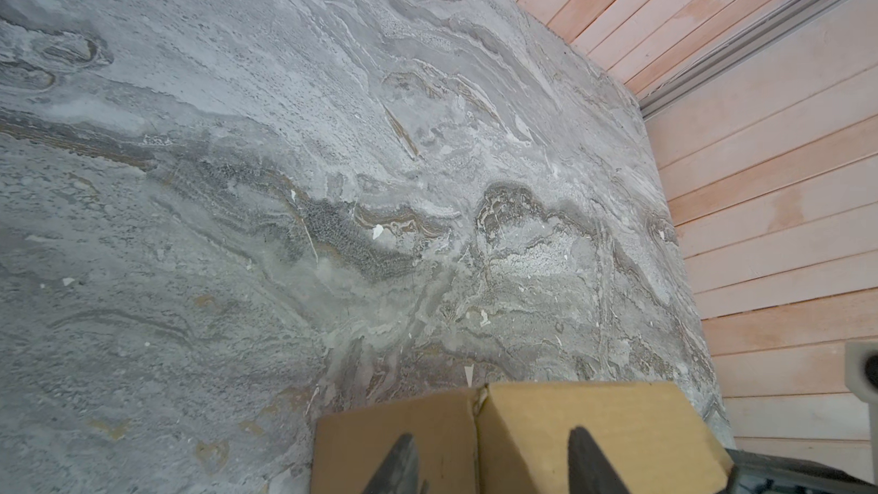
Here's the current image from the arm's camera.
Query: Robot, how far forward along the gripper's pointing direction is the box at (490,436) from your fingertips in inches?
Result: 0.7 in
